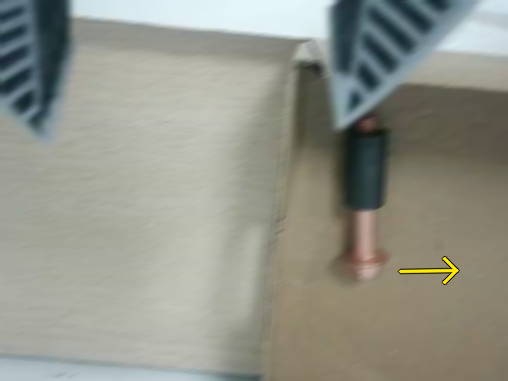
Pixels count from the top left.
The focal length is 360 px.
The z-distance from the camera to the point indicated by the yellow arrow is 25cm.
